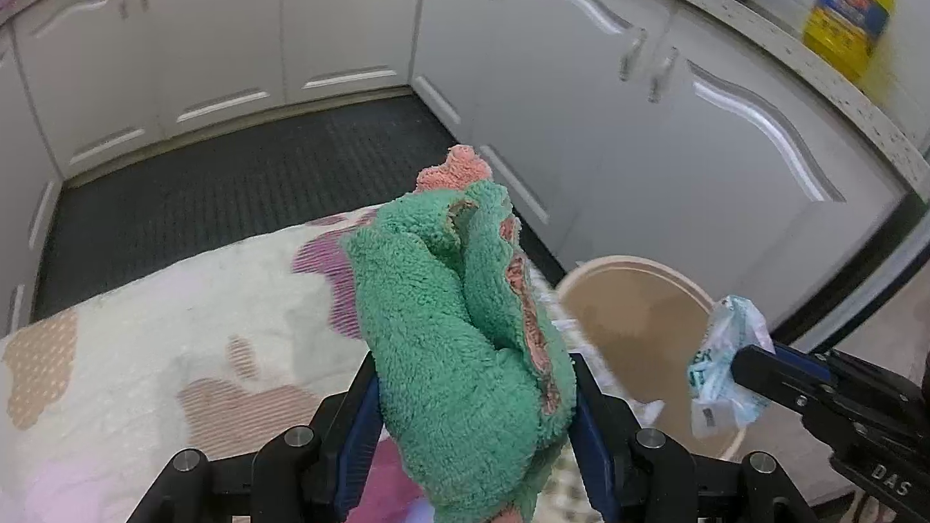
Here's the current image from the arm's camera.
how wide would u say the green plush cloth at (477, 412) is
1.9 inches
